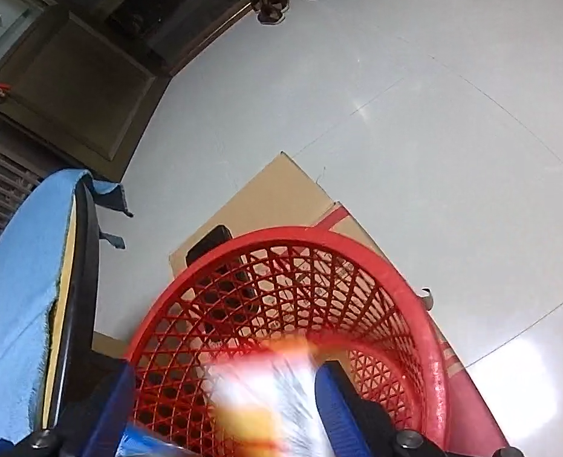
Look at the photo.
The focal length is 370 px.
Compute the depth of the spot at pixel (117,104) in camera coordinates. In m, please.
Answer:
2.04 metres
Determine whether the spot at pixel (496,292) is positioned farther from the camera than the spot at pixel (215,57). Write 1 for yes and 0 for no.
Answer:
0
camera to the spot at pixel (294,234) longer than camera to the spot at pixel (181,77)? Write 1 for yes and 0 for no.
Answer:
0
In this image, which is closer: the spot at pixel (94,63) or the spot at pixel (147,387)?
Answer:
the spot at pixel (147,387)
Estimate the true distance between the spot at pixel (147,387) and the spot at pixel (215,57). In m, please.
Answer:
2.21 metres
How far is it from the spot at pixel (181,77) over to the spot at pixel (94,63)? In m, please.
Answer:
0.59 metres
